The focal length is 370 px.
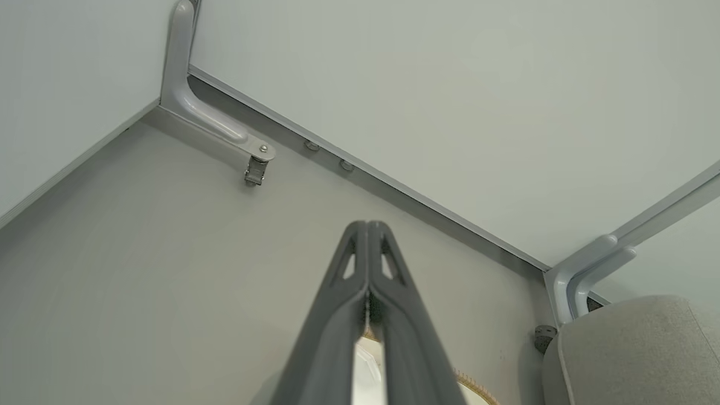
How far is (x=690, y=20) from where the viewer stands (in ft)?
1.683

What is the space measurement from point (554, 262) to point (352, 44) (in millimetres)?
677

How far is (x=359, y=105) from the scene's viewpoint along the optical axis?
2.245 feet

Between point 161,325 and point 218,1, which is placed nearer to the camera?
point 161,325

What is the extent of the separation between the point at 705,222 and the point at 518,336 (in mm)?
447

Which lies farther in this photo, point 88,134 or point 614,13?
point 614,13

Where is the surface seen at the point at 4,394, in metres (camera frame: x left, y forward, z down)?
(0.368, 0.347, 0.200)

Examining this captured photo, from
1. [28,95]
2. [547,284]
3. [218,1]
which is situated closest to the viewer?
[28,95]

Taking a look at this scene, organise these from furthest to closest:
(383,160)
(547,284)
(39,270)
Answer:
(547,284)
(383,160)
(39,270)

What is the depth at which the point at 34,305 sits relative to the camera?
408 millimetres

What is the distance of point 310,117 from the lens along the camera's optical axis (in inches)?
28.26

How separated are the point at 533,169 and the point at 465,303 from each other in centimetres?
30.9

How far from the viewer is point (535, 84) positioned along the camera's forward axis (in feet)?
2.001

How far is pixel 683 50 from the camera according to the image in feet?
1.768

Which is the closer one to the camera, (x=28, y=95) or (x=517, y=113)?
(x=28, y=95)

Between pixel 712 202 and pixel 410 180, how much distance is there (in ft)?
1.951

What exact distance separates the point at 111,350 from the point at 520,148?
71.5cm

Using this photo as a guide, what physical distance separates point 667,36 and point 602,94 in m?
0.113

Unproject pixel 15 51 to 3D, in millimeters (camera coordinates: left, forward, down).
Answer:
(290, 293, -128)

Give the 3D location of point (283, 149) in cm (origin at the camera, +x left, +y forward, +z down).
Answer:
(16.6, 79.1, -11.5)

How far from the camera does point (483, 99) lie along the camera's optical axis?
64.0 cm

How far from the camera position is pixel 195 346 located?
18.39 inches

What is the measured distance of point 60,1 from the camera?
0.312m
